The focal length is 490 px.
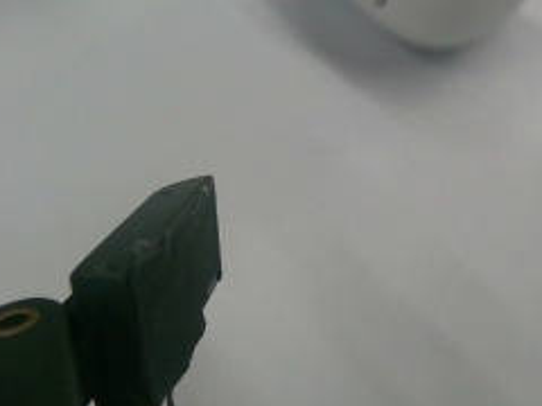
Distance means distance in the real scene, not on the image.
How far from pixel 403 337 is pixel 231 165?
9.4 centimetres

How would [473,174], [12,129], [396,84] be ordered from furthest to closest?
[12,129]
[396,84]
[473,174]

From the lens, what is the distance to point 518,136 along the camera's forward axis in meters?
0.187

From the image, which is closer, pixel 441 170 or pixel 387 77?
pixel 441 170

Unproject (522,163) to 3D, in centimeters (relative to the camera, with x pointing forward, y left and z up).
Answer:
(18.1, -10.0, 1.5)

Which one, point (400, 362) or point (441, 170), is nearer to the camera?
point (400, 362)

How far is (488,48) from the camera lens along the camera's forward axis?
20.8 cm

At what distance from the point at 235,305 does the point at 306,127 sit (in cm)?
7.7

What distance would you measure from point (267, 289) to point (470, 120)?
10.7cm

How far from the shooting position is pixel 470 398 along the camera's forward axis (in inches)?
5.93

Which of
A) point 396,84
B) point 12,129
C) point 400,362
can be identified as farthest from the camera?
point 12,129

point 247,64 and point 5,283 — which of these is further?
point 247,64

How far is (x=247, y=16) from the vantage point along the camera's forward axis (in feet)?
0.782

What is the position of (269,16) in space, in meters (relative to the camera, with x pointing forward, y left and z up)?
(0.236, 0.000, 0.090)

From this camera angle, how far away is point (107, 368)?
0.242ft

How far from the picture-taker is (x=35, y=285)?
19.6 cm

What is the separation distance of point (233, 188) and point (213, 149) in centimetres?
2.1

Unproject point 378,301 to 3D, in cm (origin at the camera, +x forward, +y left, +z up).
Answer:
(16.9, -3.8, -3.4)

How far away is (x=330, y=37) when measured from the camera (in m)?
0.224

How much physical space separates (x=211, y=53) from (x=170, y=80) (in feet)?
0.074

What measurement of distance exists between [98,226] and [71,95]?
6.9 centimetres

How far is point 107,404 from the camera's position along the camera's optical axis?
7.5 cm

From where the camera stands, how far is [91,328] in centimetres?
7.2
